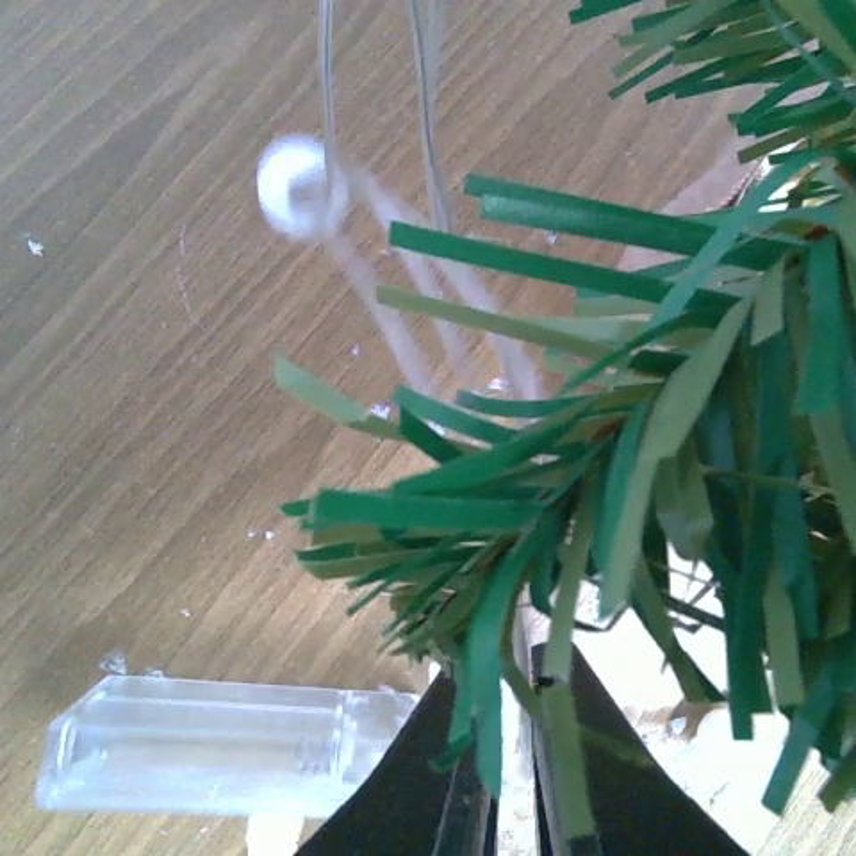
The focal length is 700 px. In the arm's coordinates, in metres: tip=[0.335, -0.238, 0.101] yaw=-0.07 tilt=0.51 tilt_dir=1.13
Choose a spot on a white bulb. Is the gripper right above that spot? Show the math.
White bulb: pixel (302, 195)
Spot straight below the gripper: (448, 578)
Error right in the image ≈ -0.036 m
Error up in the image ≈ 0.099 m
Image right, in the arm's axes = (cos(yaw), sin(yaw)) = (cos(-0.07), sin(-0.07)) = (0.998, -0.070)
Image up, in the arm's axes = (-sin(yaw), cos(yaw)) = (0.070, 0.998)
Move = error right × image right + error up × image up = -0.036 × (0.998, -0.070) + 0.099 × (0.070, 0.998) = (-0.029, 0.101) m
Target = tip + move = (0.335, -0.238) + (-0.029, 0.101) = (0.306, -0.137) m
Length of the move = √((-0.029)² + 0.101²) = 0.105 m
Lined up (within 0.02 m)? 0.105 ≥ 0.02, so no
